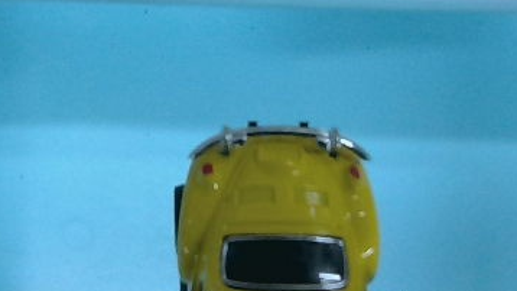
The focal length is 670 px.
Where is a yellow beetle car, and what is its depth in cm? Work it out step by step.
Pixel: (276, 216)
Opposite edges: (182, 281), (368, 281)
Size in pixels = 368 - 182 = 186 px
True size: about 4.4 cm
Distance = focal length * true size / size in pixels = 670 * 4.4 / 186 = 15.8 cm
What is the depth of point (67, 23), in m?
0.294
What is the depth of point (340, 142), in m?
0.167
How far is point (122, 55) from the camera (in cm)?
29.6
